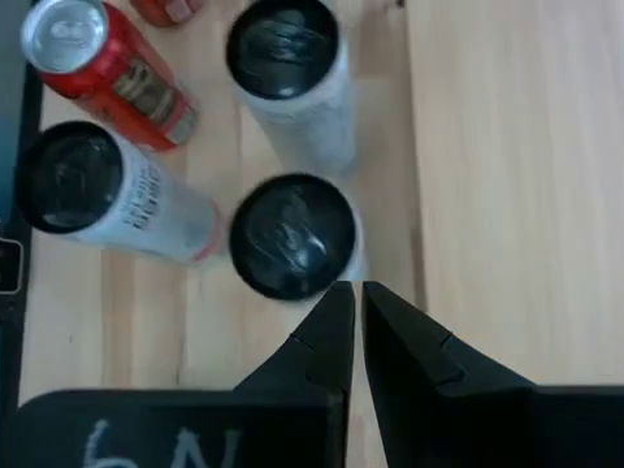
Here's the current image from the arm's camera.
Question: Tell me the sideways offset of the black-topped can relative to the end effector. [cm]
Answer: 2.4 cm left

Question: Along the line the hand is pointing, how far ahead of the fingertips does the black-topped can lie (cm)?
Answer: 6.6 cm

